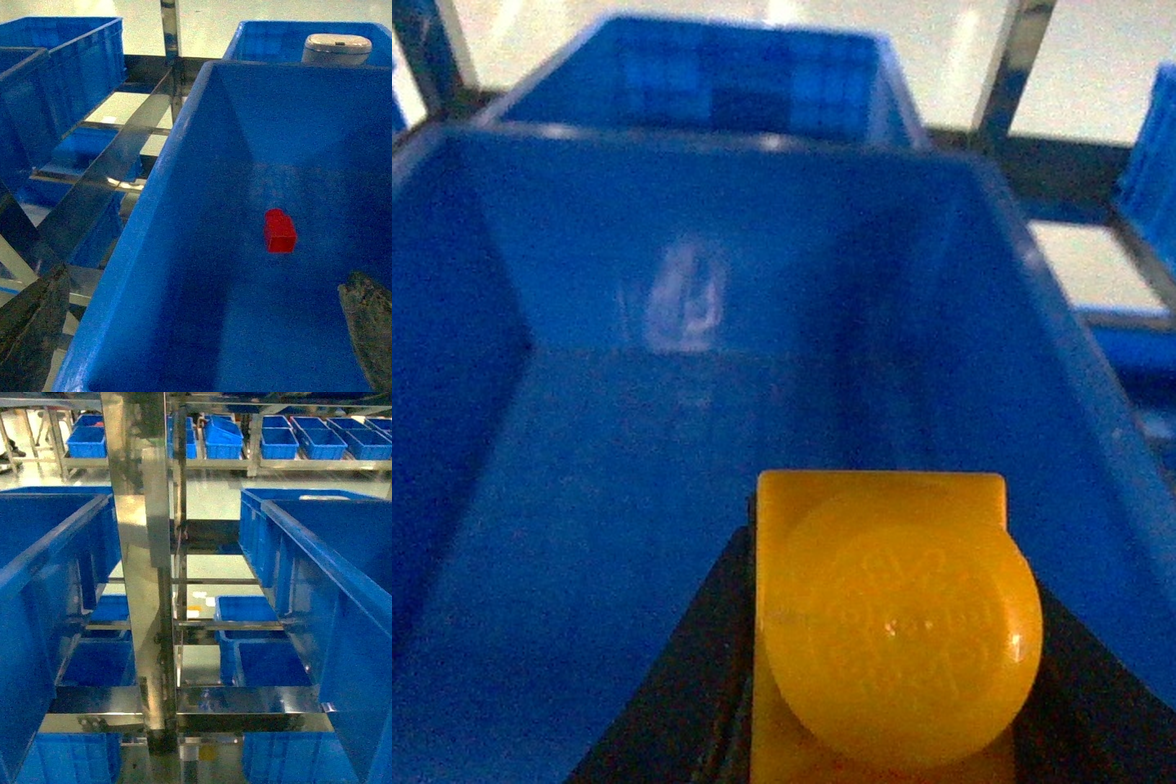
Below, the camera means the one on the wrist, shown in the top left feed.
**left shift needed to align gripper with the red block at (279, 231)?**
No

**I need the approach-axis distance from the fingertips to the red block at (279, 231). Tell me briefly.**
Roughly 0.263 m.

